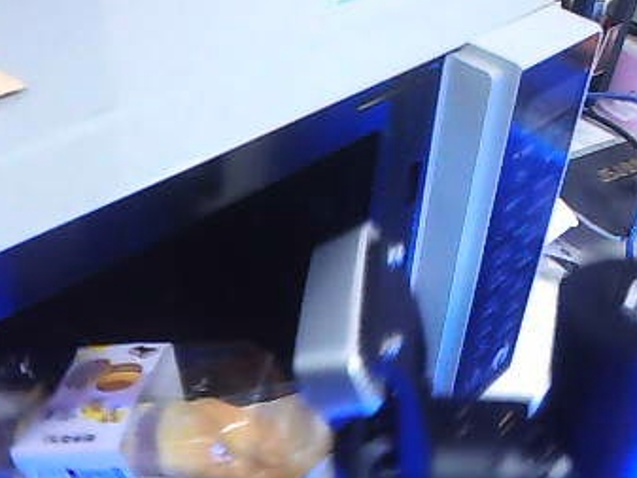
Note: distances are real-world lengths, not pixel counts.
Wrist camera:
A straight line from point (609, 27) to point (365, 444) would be 657 mm long.
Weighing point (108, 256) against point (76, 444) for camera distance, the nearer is point (108, 256).
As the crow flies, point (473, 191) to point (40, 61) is 197 mm.
